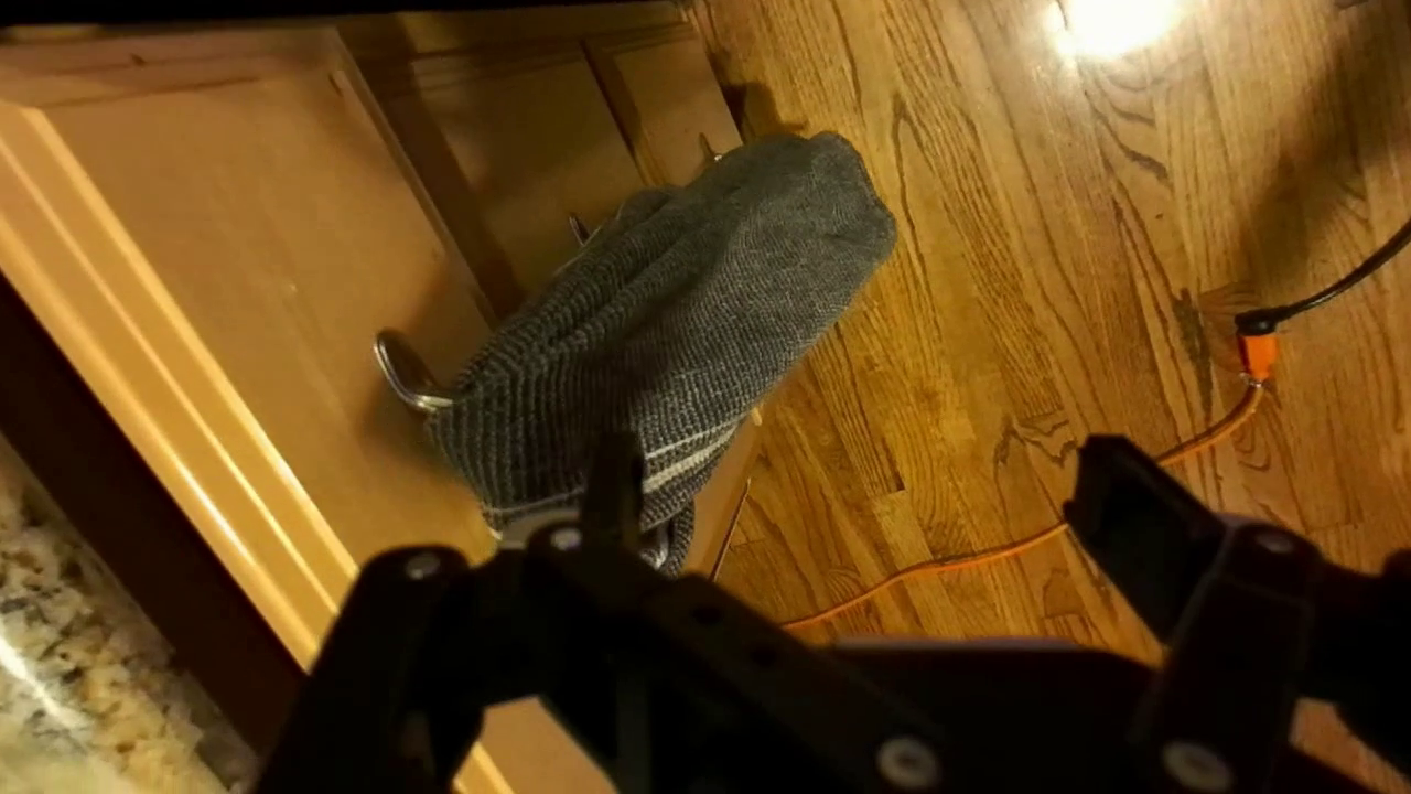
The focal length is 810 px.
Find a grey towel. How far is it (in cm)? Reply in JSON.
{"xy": [674, 321], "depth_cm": 33.3}
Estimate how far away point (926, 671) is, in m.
0.092
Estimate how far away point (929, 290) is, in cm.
100.6
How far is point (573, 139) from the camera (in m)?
0.507
